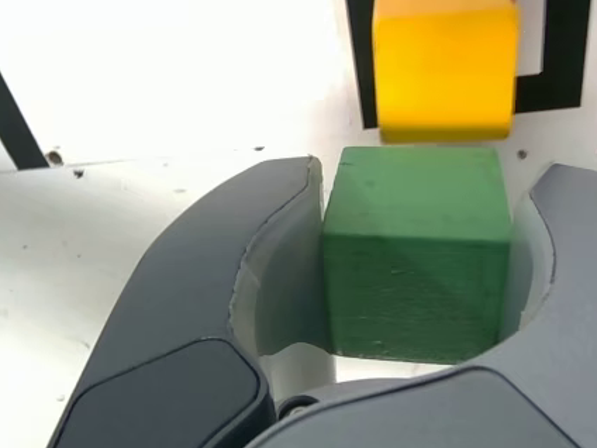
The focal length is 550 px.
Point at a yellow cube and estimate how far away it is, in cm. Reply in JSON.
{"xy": [447, 59], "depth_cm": 15.2}
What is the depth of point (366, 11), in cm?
22.8
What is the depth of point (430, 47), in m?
0.150
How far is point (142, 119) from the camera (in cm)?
26.9
